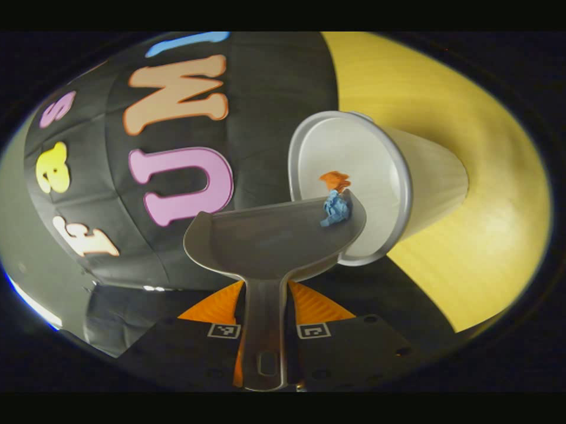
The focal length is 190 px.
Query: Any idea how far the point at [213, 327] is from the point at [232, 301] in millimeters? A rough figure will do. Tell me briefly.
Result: ~32 mm
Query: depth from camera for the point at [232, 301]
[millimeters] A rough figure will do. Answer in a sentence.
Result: The point at [232, 301] sits about 95 mm away.
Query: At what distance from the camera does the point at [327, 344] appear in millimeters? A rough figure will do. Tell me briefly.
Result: 53 mm, roughly.
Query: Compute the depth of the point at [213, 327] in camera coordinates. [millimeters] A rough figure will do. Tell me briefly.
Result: Somewhere near 63 mm.
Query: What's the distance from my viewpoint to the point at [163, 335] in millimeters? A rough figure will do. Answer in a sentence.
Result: The camera is 48 mm from the point at [163, 335].
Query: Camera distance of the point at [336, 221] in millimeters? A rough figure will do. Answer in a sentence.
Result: I'd say 187 mm.
